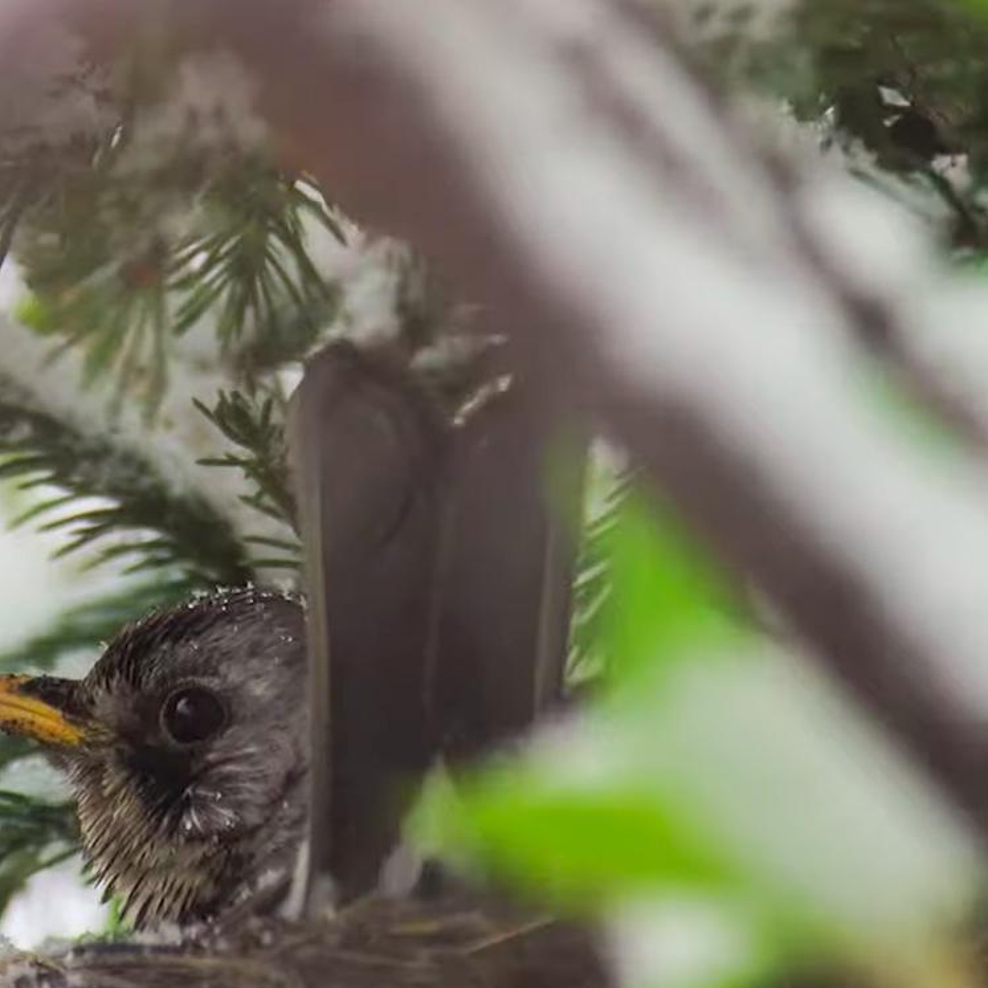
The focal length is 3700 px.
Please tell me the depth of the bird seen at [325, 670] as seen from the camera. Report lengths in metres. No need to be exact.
0.47m
